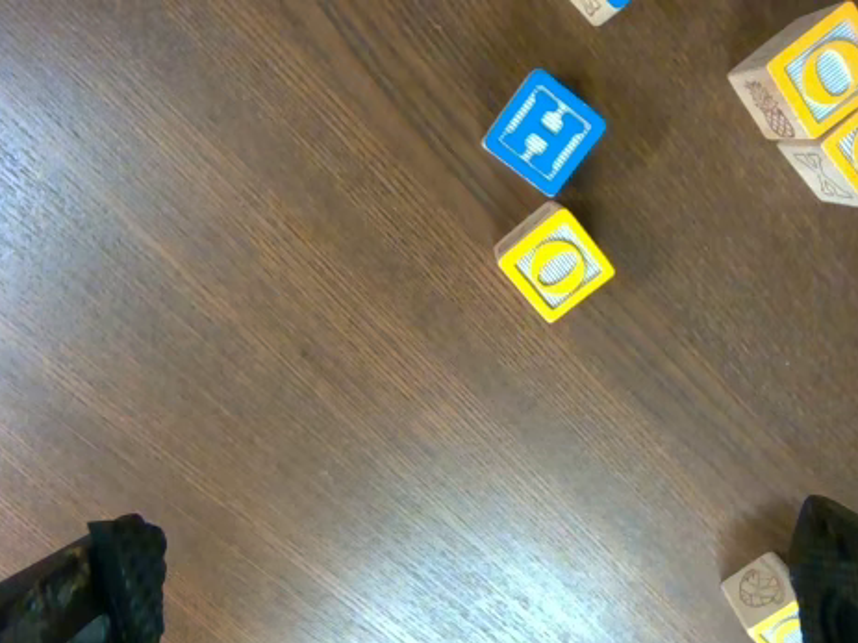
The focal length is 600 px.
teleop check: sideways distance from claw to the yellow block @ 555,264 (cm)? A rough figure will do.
Right by 3 centimeters.

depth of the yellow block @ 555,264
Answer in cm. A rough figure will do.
21 centimeters.

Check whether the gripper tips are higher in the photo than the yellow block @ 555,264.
No.

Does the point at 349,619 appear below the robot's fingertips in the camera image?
Yes.

